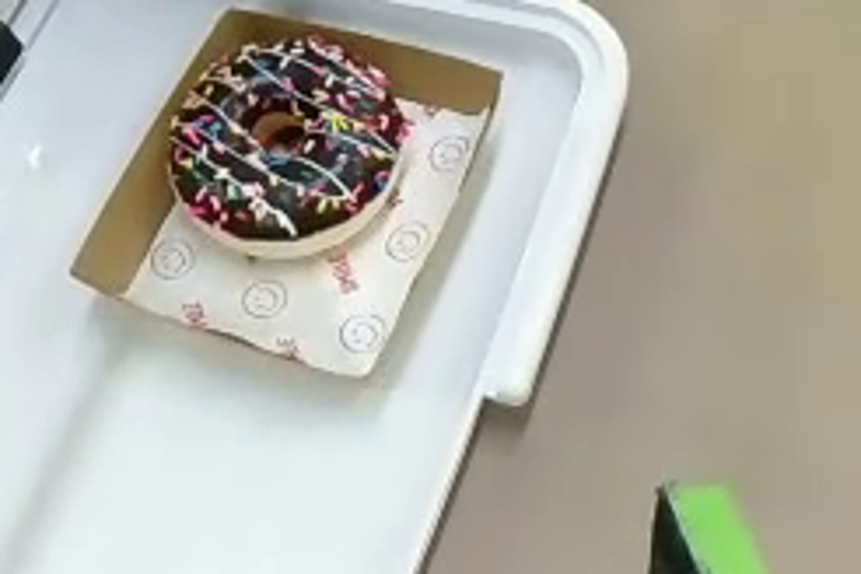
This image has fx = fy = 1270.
Edge to edge, the sprinkled donut seen at (288,134) spans 9.0cm.
The camera sees the sprinkled donut seen at (288,134) at a depth of 49.9cm.
